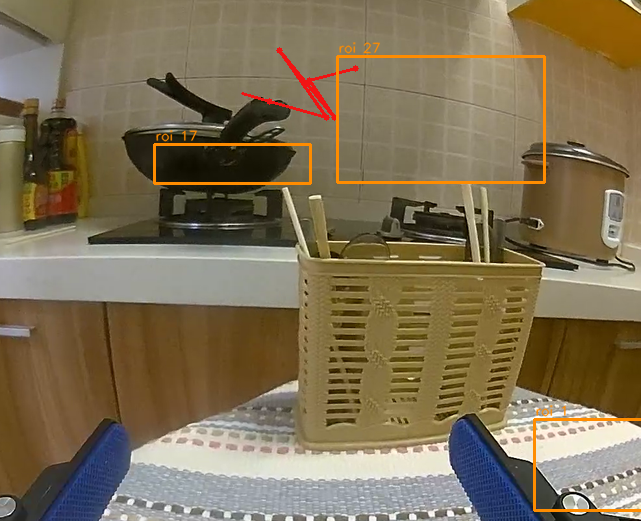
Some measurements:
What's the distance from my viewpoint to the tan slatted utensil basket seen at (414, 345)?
10.5 inches
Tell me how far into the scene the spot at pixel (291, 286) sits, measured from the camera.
16.0 inches
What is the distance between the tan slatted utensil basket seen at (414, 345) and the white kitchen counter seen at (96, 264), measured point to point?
13.1 inches
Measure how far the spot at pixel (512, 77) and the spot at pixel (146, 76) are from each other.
39.6 inches
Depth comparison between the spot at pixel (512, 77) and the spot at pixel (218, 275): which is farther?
the spot at pixel (512, 77)
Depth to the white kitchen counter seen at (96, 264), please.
15.0 inches
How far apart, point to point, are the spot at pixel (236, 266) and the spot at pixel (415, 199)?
28.7 inches
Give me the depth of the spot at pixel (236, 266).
15.7 inches
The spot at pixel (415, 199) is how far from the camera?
40.3 inches
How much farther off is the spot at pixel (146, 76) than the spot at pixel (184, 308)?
18.7 inches
